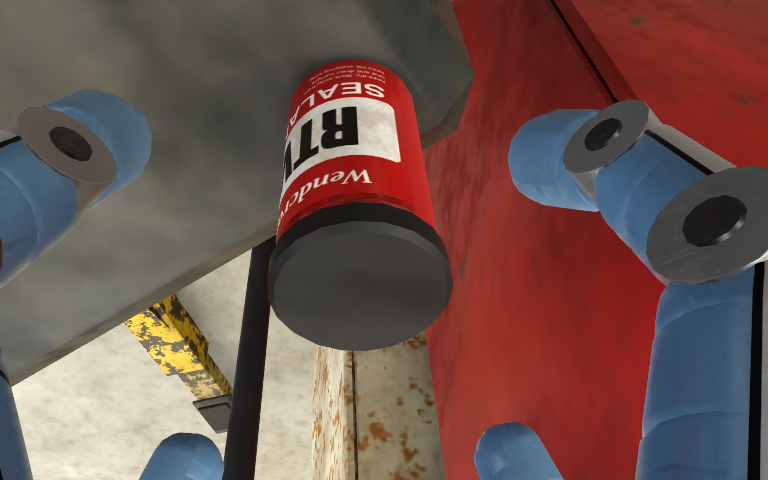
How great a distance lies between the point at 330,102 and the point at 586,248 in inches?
13.14

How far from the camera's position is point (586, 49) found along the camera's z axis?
54.2 centimetres

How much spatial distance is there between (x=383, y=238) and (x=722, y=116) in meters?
0.39

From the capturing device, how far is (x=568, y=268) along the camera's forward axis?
0.53 metres

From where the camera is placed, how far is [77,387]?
6.516ft

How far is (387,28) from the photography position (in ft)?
0.80

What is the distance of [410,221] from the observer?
177 millimetres

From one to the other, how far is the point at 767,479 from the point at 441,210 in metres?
0.90

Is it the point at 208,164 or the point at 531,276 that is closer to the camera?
the point at 208,164

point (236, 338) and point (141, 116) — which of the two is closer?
point (141, 116)

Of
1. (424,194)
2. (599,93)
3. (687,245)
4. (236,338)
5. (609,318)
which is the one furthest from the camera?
(236,338)

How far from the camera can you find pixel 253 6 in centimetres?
23.0

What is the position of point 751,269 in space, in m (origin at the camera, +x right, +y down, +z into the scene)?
(0.032, 0.003, 0.058)

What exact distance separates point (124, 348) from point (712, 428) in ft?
6.58

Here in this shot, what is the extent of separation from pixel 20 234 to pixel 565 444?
1.616ft

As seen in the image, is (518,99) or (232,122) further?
(518,99)

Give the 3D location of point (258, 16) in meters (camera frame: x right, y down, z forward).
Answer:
(-0.045, -0.080, 0.233)

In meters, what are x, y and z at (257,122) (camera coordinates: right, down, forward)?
(-0.051, -0.047, 0.262)

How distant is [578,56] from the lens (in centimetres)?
55.1

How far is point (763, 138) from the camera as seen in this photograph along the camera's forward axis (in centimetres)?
45.2

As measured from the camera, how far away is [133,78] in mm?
246

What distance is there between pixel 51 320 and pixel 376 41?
22.2 centimetres

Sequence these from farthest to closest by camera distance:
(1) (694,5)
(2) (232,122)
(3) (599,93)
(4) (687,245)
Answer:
1. (1) (694,5)
2. (3) (599,93)
3. (2) (232,122)
4. (4) (687,245)
